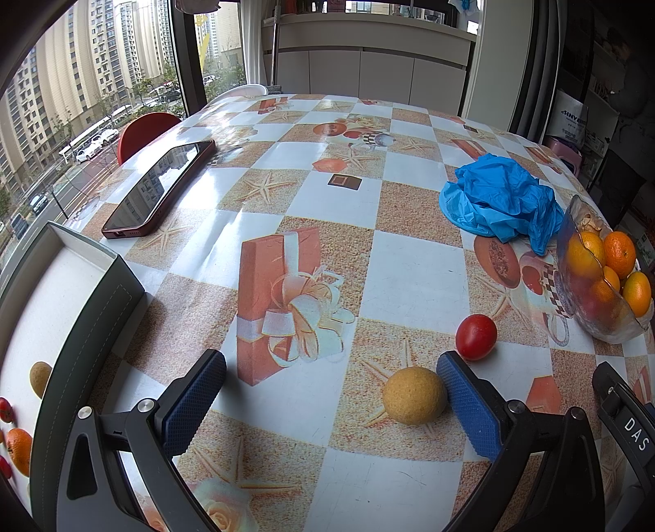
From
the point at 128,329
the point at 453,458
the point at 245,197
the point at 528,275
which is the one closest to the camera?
the point at 453,458

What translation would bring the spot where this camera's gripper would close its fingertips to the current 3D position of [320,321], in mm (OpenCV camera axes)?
(-5, -13, -4)

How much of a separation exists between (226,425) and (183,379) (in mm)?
34

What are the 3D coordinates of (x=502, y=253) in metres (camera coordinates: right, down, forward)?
(0.130, -0.020, 0.157)

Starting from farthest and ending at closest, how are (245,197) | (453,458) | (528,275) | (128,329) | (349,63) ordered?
1. (349,63)
2. (245,197)
3. (528,275)
4. (128,329)
5. (453,458)

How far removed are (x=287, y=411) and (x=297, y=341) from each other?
0.035 m

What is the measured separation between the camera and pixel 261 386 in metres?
0.106

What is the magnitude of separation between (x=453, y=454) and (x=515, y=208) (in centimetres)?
17.1

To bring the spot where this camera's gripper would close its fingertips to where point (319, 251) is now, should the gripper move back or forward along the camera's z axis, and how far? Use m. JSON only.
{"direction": "forward", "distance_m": 0.024}

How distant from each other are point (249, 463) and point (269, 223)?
0.147 m

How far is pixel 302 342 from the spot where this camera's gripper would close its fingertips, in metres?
0.018

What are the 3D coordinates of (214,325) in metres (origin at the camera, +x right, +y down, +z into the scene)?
(-0.062, 0.025, 0.124)

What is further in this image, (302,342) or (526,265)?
(526,265)

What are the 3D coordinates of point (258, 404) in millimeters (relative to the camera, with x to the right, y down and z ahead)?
(-32, 57, 101)

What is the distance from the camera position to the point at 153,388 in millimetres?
100

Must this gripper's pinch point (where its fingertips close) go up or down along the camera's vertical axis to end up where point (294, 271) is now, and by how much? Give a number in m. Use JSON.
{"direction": "up", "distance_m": 0.039}

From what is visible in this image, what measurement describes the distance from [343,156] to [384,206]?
89mm

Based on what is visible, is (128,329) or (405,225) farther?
(405,225)

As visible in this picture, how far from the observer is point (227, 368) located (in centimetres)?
11.0

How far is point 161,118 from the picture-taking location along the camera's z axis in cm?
61.9

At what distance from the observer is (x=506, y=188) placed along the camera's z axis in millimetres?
154

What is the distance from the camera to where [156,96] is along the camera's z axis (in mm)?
2044

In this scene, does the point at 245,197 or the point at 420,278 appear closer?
the point at 420,278

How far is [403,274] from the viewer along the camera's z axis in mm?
144

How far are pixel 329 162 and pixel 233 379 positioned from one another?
20.1 centimetres

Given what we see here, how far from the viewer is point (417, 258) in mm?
152

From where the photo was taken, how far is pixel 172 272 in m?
0.146
